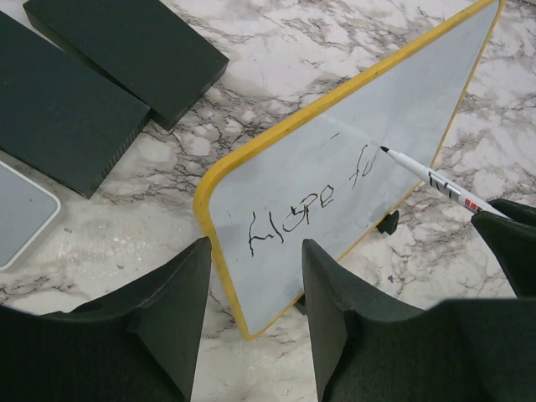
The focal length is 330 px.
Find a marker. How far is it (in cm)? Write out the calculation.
Location: (467, 200)
Edges: (380, 147), (485, 210)
Span in pixels = √((485 − 380)² + (210 − 147)²) = 122 px
Actual span ≈ 8.4 cm
Distance = focal length × actual span ÷ span in pixels = 330 × 8.4 ÷ 122 = 22.7 cm
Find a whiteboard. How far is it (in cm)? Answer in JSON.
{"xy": [315, 177], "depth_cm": 20.5}
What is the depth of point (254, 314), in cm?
26.4
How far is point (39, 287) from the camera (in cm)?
26.4
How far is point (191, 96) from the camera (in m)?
0.323
